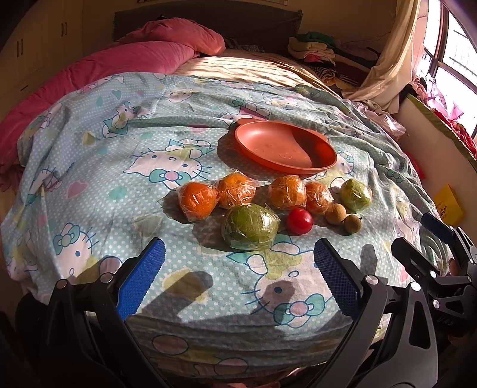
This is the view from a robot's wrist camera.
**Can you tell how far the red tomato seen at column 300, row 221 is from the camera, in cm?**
18.4

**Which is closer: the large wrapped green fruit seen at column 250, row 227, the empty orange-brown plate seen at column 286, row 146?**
large wrapped green fruit

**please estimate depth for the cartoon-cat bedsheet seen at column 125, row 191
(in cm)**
18.5

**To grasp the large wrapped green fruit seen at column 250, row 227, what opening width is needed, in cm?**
5.1

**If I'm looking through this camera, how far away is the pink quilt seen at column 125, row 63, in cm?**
35.0

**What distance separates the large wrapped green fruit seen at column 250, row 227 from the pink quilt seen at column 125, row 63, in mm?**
545

